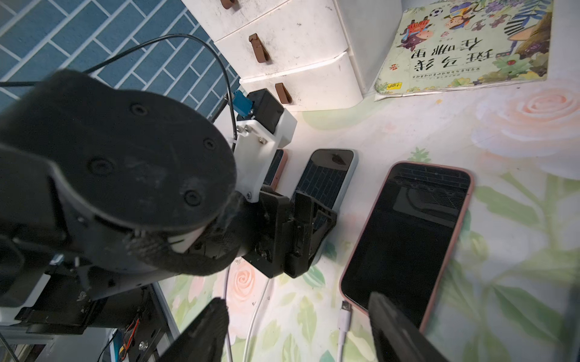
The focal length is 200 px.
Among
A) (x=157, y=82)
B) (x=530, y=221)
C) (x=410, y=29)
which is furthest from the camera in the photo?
(x=157, y=82)

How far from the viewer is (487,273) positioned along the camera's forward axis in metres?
0.157

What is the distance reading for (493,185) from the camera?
0.181 m

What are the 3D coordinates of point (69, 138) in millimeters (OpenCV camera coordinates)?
(-71, -15, 65)

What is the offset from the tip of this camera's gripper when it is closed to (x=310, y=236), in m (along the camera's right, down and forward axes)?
(0.014, -0.013, 0.072)

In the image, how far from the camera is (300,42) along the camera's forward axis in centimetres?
27.8

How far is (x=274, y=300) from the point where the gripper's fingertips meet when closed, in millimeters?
165

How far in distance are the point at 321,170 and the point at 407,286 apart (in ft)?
0.526

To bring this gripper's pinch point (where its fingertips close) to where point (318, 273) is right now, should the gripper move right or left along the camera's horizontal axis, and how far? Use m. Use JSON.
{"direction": "right", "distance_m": 0.029}

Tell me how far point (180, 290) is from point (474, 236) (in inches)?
15.62

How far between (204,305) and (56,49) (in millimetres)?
574

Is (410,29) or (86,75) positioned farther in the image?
(410,29)

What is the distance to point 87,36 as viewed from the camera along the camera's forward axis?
0.448m

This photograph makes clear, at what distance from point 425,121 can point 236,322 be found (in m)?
0.328

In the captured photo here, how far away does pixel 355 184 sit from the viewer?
257mm

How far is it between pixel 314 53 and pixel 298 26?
3.7 cm

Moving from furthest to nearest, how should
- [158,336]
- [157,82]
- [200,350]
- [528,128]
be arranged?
[157,82] > [158,336] > [528,128] > [200,350]

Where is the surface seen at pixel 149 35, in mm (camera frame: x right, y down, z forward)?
(-361, -358, 513)

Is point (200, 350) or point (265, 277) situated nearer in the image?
point (200, 350)

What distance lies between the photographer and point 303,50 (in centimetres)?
28.5

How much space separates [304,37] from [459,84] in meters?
0.197

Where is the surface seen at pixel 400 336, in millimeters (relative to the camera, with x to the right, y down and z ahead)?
(36, 46, 68)

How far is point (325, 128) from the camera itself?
1.104ft

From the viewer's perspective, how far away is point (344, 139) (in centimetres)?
30.3

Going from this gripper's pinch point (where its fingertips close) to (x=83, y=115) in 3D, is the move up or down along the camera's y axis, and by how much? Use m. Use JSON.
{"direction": "up", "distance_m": 0.073}

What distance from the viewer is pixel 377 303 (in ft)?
0.282

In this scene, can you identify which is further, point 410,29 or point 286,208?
point 410,29
